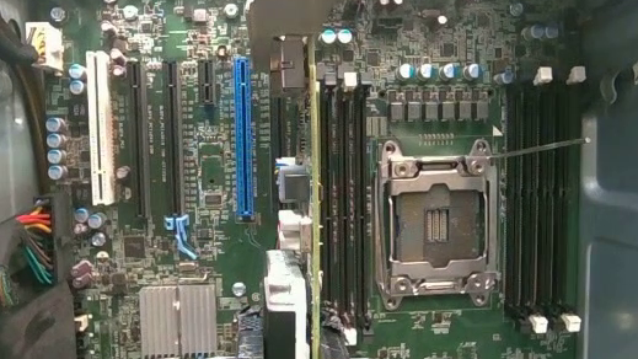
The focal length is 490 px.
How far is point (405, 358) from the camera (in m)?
0.30
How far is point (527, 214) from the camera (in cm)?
29.2
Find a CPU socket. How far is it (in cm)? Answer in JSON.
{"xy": [435, 209], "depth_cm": 29.2}
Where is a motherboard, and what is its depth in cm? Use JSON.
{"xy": [446, 268], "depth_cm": 29.2}
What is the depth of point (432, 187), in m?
0.29
